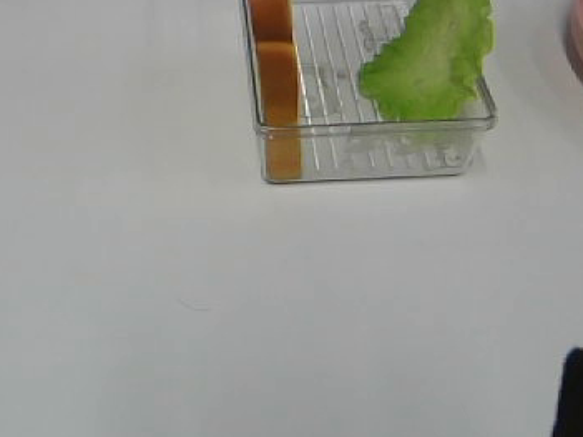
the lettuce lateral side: right
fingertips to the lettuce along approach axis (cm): 41.0
